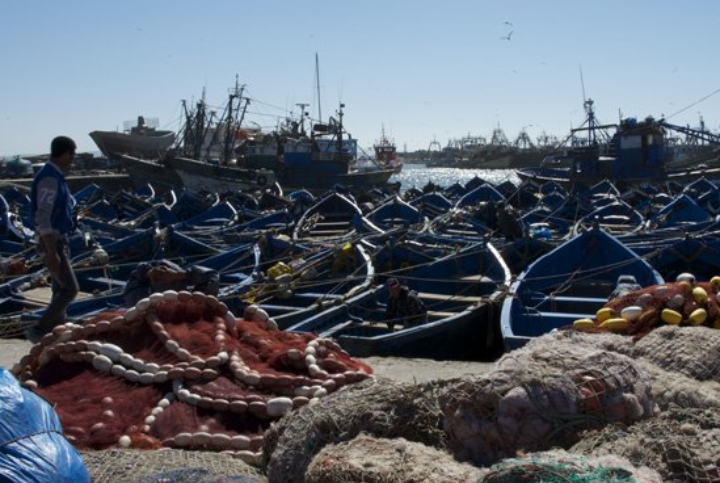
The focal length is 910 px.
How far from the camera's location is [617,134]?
127ft

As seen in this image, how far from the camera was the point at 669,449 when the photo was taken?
284 cm

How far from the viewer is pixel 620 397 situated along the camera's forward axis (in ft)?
10.8

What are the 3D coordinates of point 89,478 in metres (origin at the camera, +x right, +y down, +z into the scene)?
(-1.10, 0.97, 3.75)

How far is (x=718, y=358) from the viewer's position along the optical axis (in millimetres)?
4280

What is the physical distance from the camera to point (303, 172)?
4162 cm

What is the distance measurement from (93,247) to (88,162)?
161ft

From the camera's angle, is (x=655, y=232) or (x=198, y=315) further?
(x=655, y=232)

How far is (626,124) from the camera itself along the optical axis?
128ft

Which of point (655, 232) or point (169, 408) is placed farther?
point (655, 232)

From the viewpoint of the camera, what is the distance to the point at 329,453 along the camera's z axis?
3300 mm

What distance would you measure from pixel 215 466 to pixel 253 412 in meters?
1.11

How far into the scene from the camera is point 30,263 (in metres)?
15.2

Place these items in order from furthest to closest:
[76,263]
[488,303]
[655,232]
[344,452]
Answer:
[655,232] → [76,263] → [488,303] → [344,452]

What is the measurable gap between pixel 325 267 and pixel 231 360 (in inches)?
301

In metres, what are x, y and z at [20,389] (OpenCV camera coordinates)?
(-1.37, 0.60, 3.74)

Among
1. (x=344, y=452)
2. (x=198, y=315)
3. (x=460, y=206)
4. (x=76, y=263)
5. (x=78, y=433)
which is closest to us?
(x=344, y=452)

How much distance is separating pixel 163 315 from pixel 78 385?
82 cm

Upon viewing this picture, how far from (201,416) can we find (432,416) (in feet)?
6.33

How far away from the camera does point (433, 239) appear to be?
620 inches

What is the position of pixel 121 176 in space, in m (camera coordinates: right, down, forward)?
(-12.45, -3.38, 48.37)

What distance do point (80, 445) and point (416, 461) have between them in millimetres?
2492

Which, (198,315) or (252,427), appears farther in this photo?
(198,315)
